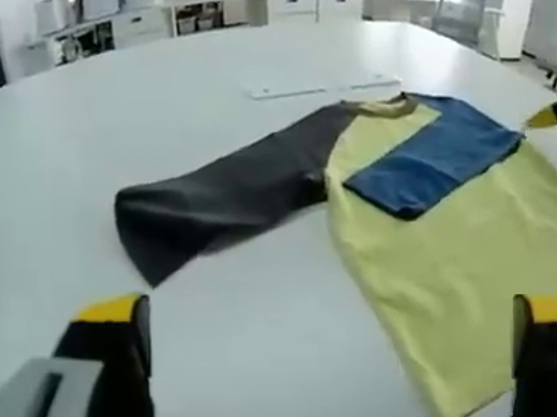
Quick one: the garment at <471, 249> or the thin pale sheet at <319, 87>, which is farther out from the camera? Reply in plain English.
The thin pale sheet is farther.
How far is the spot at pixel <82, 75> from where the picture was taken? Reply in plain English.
Maybe 0.73 metres.
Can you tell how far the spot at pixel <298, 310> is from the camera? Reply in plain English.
0.24 metres from the camera.
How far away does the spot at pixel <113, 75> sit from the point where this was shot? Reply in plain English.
I'd estimate 0.69 metres.
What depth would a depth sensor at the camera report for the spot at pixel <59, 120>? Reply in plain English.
Its depth is about 0.52 metres.
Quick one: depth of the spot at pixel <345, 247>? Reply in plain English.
0.28 metres or so.
